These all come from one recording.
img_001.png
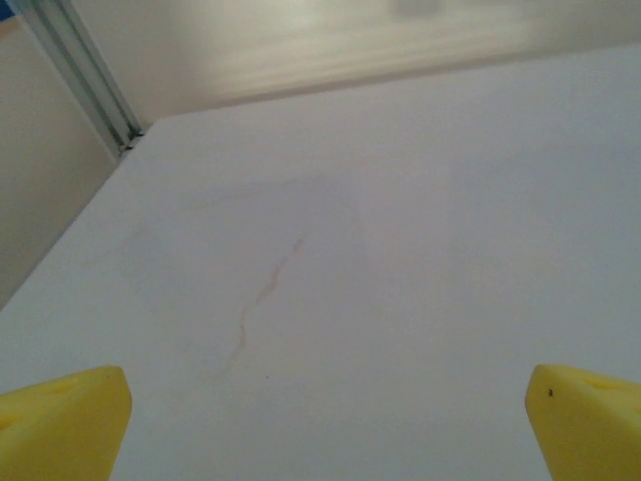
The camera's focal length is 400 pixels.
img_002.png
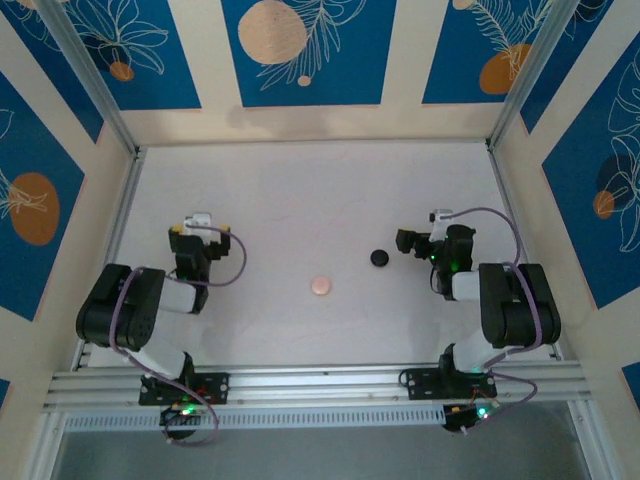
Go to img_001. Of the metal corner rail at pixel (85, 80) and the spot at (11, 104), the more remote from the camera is the metal corner rail at pixel (85, 80).
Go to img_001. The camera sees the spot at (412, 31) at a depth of 39 cm.
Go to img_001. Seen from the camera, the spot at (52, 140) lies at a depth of 40 cm.
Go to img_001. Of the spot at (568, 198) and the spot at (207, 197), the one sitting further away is the spot at (207, 197).
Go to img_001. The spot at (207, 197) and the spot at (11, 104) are 22 cm apart.
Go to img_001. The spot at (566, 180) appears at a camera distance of 24 cm.
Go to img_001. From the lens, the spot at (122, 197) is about 34 cm away.
